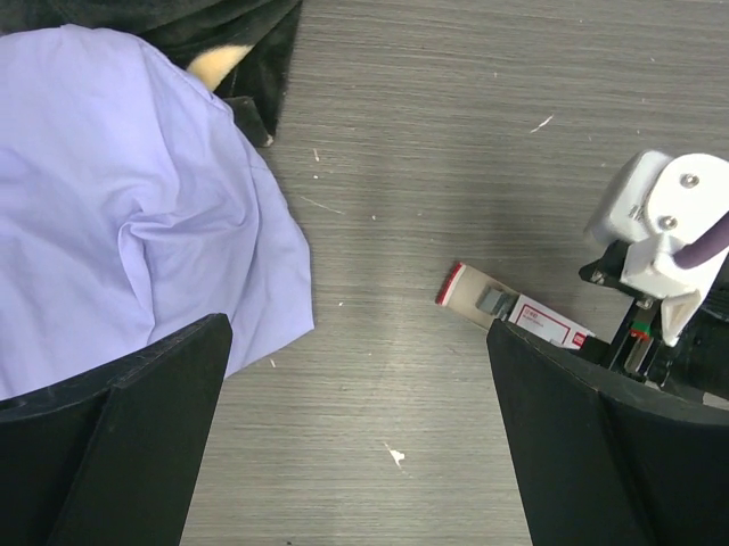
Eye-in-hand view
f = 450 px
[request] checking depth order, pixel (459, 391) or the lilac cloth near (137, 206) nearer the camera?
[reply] the lilac cloth near (137, 206)
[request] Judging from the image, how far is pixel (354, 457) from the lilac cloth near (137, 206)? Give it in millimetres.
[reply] 240 mm
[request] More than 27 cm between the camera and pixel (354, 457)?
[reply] yes
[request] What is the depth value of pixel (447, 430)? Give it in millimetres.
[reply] 353 mm
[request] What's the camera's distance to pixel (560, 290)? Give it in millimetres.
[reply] 362 mm
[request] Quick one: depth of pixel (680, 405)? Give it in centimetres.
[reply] 7.7 cm
